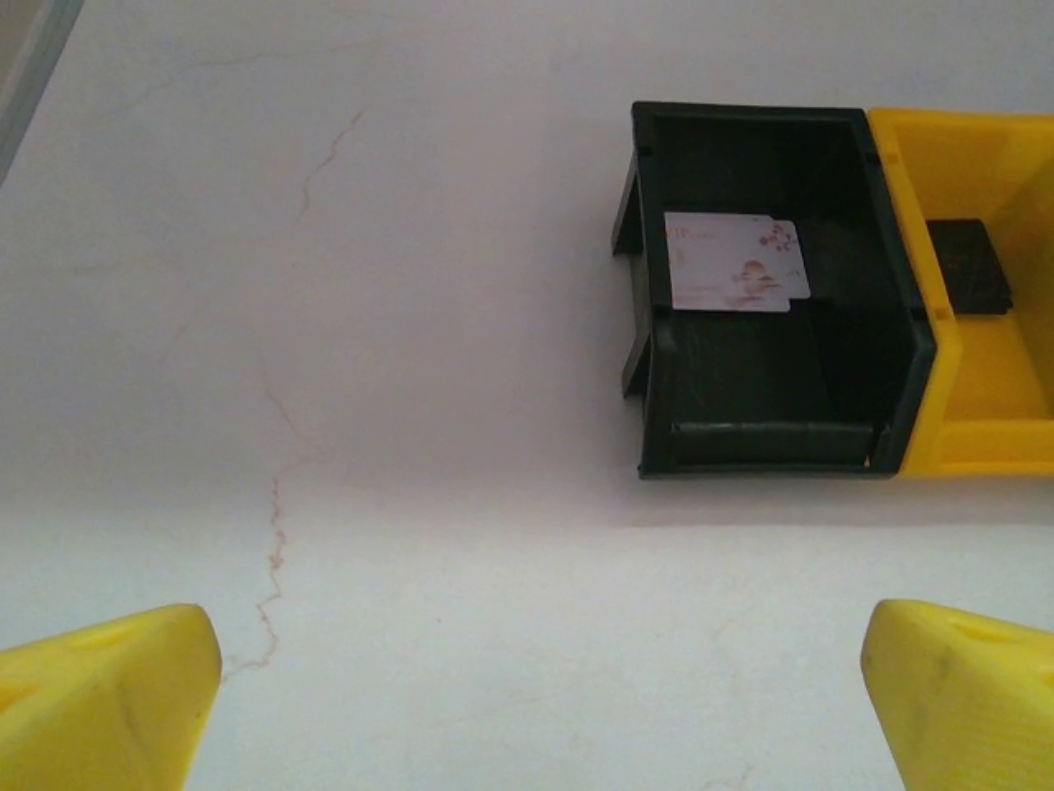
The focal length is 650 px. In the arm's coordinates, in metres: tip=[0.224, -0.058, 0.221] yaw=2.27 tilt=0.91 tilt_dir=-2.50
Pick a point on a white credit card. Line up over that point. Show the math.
White credit card: pixel (733, 262)
Spot straight below the gripper: (507, 688)
Gap right in the image: about 0.127 m
Gap up in the image: about 0.219 m
Image right, in the arm's axes = (cos(yaw), sin(yaw)) = (cos(2.27), sin(2.27)) = (-0.644, 0.765)
Image up, in the arm's axes = (-sin(yaw), cos(yaw)) = (-0.765, -0.644)
Move = gap right * image right + gap up * image up = 0.127 * (-0.644, 0.765) + 0.219 * (-0.765, -0.644) = (-0.249, -0.044) m
New position = tip + move = (0.224, -0.058) + (-0.249, -0.044) = (-0.025, -0.102) m
Distance to move = sqrt((-0.249)^2 + (-0.044)^2) = 0.253 m
Already lined up (within 0.02 m)? 0.253 >= 0.02, so no
